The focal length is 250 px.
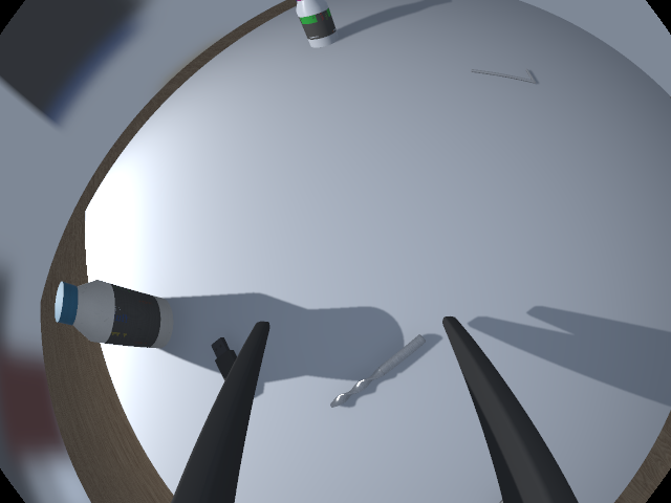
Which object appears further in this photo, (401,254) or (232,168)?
(232,168)

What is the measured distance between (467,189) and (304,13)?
0.307m

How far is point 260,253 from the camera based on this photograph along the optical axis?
0.180 meters

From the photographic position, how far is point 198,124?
28.1cm

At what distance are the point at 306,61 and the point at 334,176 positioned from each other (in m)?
0.216

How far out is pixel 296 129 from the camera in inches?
8.49

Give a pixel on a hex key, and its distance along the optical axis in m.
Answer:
[506,75], 0.175 m

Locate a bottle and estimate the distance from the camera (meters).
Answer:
(114, 314), 0.127 meters

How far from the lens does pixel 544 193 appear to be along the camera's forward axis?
135 mm

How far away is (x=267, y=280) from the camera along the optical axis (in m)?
0.171

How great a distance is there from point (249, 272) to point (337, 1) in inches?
24.19

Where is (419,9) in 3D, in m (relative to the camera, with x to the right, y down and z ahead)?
(0.147, -0.422, 0.268)

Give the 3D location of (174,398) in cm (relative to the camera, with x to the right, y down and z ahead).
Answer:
(-14.2, 13.0, 16.0)

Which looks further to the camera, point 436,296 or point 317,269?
point 317,269

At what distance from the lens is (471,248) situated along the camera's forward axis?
0.141 metres

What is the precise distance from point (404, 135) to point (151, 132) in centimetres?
45.3

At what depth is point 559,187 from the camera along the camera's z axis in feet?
0.435

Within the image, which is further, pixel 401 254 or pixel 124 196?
pixel 124 196

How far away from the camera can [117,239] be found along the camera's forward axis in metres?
0.259

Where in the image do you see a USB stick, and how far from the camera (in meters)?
(223, 356), 0.153 meters
